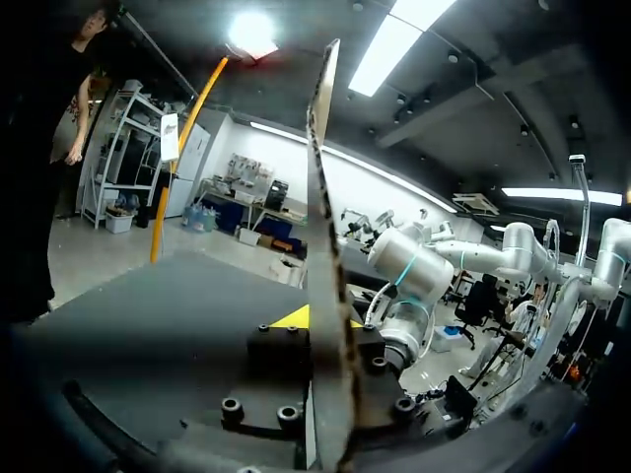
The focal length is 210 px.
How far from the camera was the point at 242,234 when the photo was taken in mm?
3892

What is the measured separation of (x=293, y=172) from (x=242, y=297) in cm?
439.0

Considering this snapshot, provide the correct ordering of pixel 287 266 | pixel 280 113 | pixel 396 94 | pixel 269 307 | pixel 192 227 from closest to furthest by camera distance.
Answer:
pixel 269 307
pixel 287 266
pixel 396 94
pixel 192 227
pixel 280 113

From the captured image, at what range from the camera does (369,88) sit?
5.792 feet

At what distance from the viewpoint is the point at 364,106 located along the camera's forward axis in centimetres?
334.9

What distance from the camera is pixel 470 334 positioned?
2339 mm

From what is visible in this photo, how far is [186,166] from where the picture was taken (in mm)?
3365

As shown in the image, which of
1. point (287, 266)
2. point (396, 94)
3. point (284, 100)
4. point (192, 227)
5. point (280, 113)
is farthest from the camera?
point (280, 113)

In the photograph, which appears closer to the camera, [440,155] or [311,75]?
[311,75]

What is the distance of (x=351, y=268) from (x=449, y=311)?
3.95 metres

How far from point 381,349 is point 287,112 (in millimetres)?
5106

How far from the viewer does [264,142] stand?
15.004ft

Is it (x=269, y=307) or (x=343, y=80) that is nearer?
(x=269, y=307)

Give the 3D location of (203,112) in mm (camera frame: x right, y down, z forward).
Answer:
(-2741, -2864, 3894)

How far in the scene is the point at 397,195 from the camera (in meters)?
4.92

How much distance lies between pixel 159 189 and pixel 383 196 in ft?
15.88

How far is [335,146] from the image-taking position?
4512mm

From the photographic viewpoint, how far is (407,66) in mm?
1897

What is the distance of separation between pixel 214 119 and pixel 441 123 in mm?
4757

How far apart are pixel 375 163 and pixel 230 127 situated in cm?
366.0

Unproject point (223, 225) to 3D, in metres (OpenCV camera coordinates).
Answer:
(-1.992, -0.128, 4.119)

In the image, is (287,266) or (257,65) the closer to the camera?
(287,266)

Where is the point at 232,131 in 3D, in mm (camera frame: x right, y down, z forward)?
(-2124, -2496, 4484)
